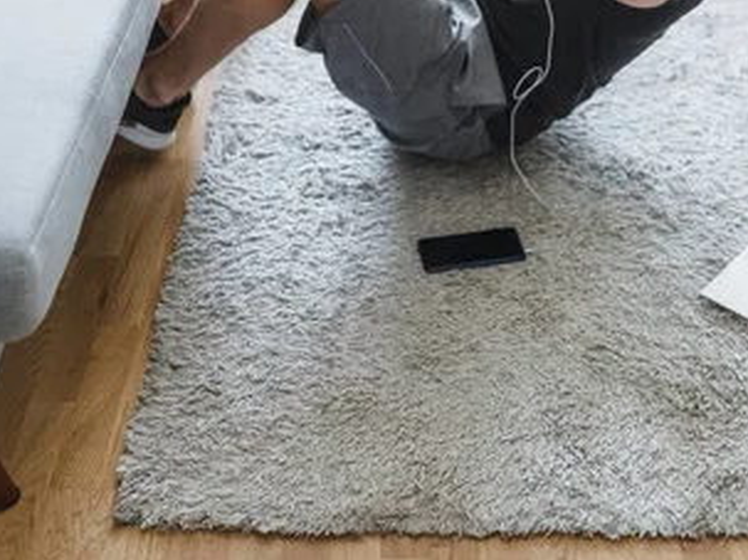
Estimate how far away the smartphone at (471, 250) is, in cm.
224.0
